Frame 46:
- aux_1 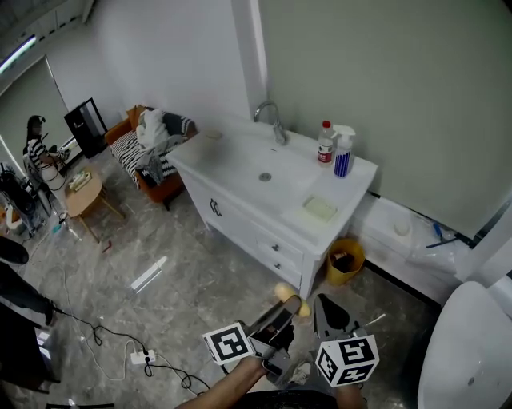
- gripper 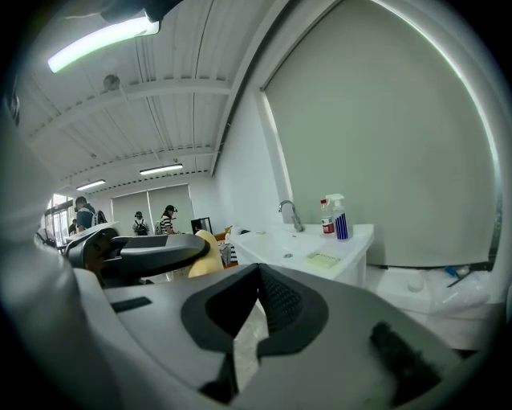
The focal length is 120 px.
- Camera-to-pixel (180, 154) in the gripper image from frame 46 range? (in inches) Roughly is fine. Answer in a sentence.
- In camera coordinates, pixel (180, 154) in the gripper image from frame 46 has a depth of 107 inches.
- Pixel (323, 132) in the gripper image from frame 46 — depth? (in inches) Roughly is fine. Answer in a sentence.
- Relative to the camera, pixel (323, 132) in the gripper image from frame 46 sits at a depth of 30 inches.
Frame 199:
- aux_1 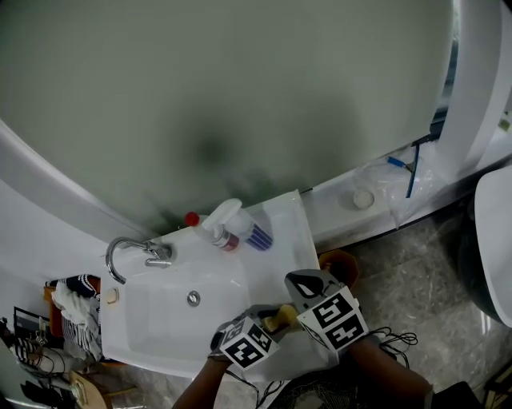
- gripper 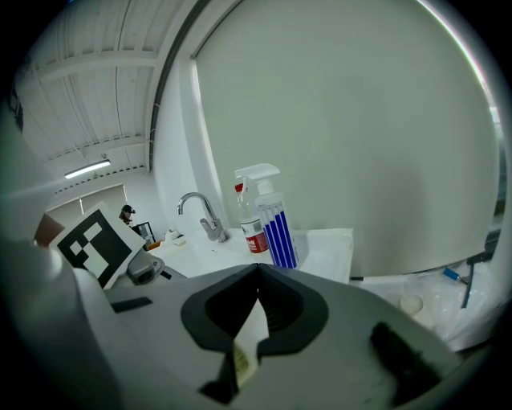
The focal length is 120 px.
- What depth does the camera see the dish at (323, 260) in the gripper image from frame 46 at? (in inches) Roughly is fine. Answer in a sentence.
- The estimated depth of the dish at (323, 260) in the gripper image from frame 46 from the camera is 16 inches.
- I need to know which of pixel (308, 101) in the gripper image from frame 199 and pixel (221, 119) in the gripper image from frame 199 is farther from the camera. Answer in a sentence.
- Checking pixel (308, 101) in the gripper image from frame 199 against pixel (221, 119) in the gripper image from frame 199, the farther from the camera turns out to be pixel (221, 119) in the gripper image from frame 199.
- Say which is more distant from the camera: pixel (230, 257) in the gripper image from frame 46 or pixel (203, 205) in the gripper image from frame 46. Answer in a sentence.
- Out of pixel (230, 257) in the gripper image from frame 46 and pixel (203, 205) in the gripper image from frame 46, the one further from the camera is pixel (203, 205) in the gripper image from frame 46.
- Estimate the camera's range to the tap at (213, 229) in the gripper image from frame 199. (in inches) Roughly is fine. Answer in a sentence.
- The camera is separated from the tap at (213, 229) in the gripper image from frame 199 by 19 inches.
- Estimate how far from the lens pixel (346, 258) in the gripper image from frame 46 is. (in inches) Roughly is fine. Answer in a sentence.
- From the look of it, pixel (346, 258) in the gripper image from frame 46 is 14 inches from the camera.
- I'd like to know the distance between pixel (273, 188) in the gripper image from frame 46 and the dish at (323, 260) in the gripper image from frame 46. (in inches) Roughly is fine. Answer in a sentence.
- Taking depth into account, pixel (273, 188) in the gripper image from frame 46 and the dish at (323, 260) in the gripper image from frame 46 are 35 inches apart.
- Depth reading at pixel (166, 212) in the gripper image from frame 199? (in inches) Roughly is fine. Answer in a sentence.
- The camera sees pixel (166, 212) in the gripper image from frame 199 at a depth of 85 inches.
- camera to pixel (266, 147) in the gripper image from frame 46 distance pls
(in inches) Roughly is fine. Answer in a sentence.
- Pixel (266, 147) in the gripper image from frame 46 has a depth from the camera of 47 inches.
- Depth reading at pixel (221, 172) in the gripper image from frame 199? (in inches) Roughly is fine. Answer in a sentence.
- From the look of it, pixel (221, 172) in the gripper image from frame 199 is 31 inches from the camera.
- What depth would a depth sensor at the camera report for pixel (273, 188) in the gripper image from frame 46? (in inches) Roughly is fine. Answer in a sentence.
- The image puts pixel (273, 188) in the gripper image from frame 46 at a depth of 48 inches.
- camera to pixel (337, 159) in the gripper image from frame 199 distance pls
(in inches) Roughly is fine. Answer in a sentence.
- The camera is separated from pixel (337, 159) in the gripper image from frame 199 by 14 inches.
